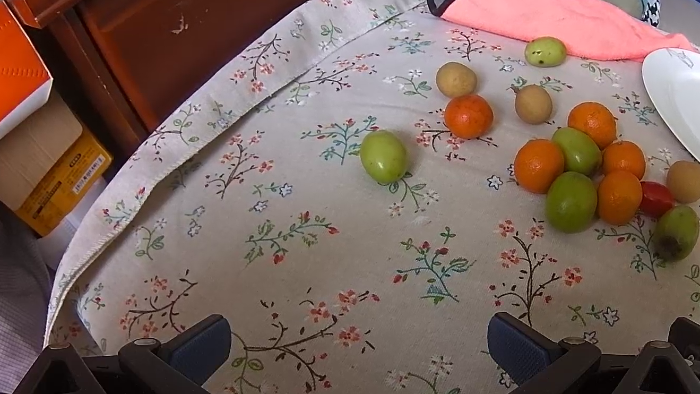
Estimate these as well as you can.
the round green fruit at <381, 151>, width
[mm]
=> The round green fruit at <381, 151>: about 26 millimeters.
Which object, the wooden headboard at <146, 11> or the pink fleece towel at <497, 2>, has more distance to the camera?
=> The pink fleece towel is further.
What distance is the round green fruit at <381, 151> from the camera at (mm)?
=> It's about 226 millimeters away.
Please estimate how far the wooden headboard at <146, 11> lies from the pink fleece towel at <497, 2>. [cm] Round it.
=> About 30 centimeters apart.
